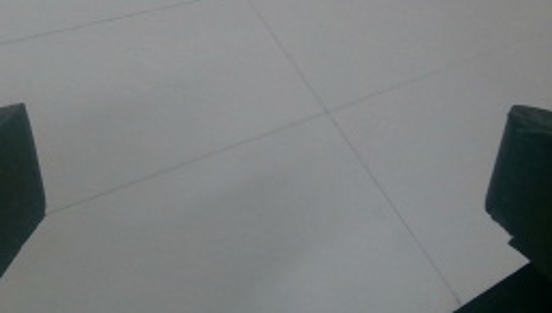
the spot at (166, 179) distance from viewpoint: 0.20 m
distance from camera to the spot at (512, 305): 0.21 m
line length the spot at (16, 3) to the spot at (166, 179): 0.13 m
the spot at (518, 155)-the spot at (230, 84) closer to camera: The spot at (518, 155)
